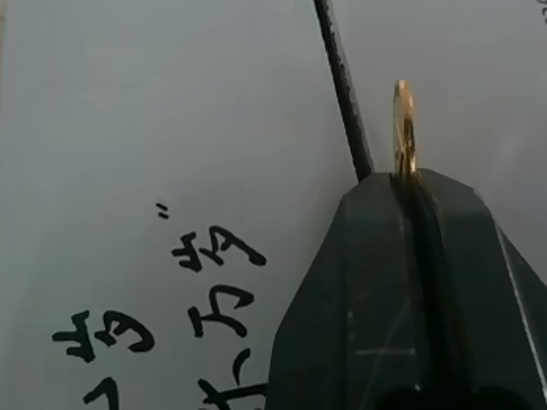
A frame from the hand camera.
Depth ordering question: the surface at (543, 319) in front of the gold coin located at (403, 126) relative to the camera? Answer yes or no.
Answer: Yes.
